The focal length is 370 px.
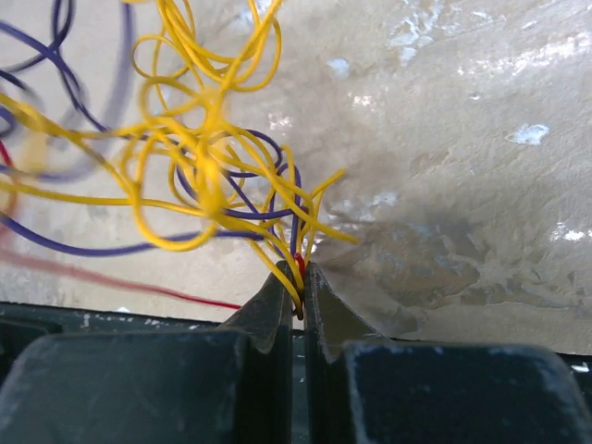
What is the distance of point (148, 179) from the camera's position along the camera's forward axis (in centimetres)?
20.4

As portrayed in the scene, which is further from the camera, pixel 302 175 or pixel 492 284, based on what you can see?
pixel 302 175

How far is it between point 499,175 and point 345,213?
0.185 feet

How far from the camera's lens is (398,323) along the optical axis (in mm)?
144

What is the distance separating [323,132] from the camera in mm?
146

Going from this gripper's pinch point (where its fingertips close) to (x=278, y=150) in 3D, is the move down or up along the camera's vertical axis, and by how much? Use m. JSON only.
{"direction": "up", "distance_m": 0.051}

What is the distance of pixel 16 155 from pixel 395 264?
29.9 centimetres

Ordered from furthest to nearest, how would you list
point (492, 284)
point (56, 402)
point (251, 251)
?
point (251, 251) > point (492, 284) > point (56, 402)

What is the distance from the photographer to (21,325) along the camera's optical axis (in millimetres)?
302

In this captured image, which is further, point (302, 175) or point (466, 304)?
point (302, 175)

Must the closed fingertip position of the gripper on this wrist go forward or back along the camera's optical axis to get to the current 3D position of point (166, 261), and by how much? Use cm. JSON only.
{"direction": "forward", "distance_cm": 5.9}

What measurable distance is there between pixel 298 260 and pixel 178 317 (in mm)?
113

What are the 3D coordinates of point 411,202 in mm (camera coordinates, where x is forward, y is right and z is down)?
(133, 39, -9)

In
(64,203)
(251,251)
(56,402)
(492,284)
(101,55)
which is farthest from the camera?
(64,203)

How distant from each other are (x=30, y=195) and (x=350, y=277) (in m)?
0.263

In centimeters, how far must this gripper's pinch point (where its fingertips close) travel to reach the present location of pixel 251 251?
3.6

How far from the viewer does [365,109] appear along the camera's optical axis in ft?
0.445

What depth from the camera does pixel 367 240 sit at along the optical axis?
0.144 metres

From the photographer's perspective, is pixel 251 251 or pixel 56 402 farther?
pixel 251 251

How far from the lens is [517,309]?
121 millimetres

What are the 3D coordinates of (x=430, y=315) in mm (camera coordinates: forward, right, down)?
(137, 48, 33)

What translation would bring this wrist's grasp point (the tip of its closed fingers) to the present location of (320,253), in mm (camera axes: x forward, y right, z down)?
(7, 9, -7)

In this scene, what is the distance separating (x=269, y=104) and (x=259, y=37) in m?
0.027

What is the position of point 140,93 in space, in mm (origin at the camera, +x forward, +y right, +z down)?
(189, -86, -70)

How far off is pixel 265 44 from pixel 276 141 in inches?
1.56

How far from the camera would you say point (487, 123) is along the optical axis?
0.116 metres

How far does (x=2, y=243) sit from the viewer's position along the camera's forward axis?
1.037 feet
